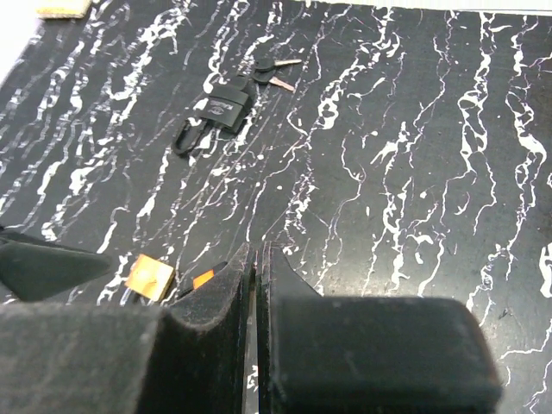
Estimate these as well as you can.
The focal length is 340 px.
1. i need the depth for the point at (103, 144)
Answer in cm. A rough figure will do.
approx. 48 centimeters
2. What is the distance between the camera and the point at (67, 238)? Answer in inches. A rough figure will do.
approx. 17 inches
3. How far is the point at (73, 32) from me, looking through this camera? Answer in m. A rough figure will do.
approx. 0.58 meters
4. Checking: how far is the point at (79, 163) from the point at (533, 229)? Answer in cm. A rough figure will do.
approx. 55 centimeters
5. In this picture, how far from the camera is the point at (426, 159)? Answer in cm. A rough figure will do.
approx. 37 centimeters
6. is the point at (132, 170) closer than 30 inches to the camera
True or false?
true
